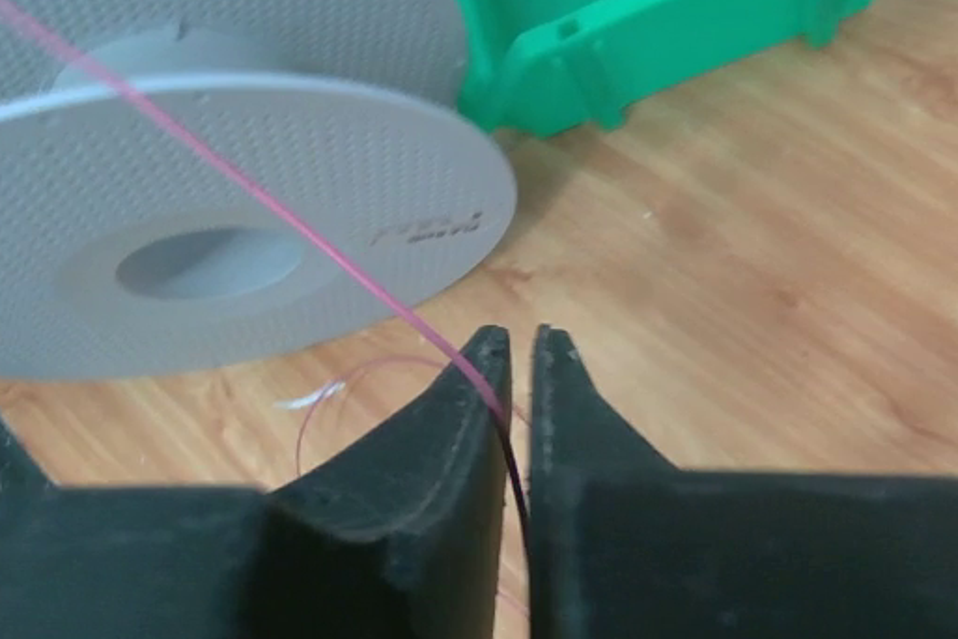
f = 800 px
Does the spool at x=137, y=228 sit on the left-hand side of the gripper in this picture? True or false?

true

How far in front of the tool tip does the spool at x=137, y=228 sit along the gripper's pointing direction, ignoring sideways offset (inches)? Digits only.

2.3

